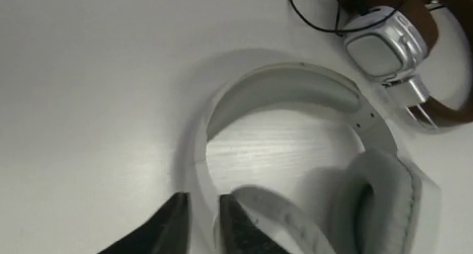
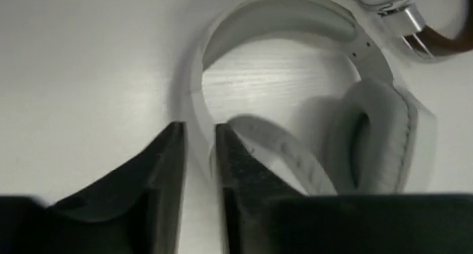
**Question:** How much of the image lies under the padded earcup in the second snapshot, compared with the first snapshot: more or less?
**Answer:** more

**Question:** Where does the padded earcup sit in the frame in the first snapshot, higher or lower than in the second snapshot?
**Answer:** lower

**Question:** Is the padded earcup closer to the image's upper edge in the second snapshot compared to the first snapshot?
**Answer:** yes

